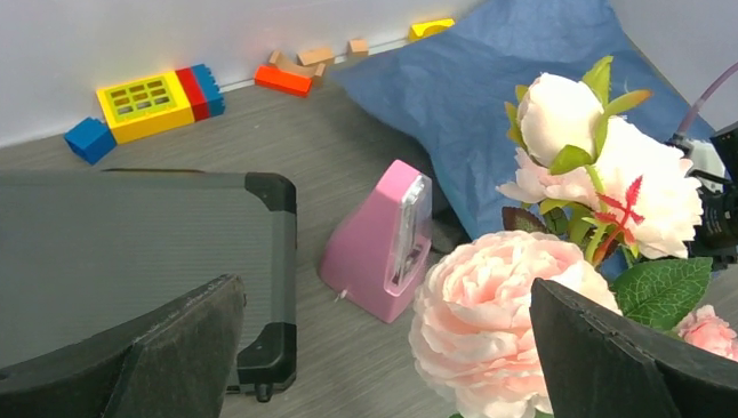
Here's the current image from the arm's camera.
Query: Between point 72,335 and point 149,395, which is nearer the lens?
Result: Point 149,395
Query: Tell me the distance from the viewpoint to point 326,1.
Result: 0.682 m
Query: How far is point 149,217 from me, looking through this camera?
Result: 0.478 m
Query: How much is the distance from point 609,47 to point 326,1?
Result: 0.478 m
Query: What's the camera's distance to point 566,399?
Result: 0.114 m
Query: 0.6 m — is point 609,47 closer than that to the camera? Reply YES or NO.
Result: NO
